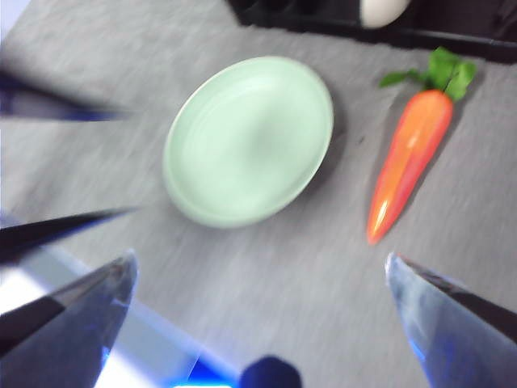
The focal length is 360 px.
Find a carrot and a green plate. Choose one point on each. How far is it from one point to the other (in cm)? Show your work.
Carrot: at (408, 162), depth ≈ 31.9 cm
Green plate: at (250, 138), depth ≈ 42.4 cm
Gap across the image ≈ 14.6 cm
Depth gap = 42.4 - 31.9 = 10.5 cm
Distance = √(gap across the image² + depth gap²) = √(14.6² + 10.5²) = 18.0 cm
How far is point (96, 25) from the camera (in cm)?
62.2
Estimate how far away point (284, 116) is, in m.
0.417
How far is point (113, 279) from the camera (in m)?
0.108
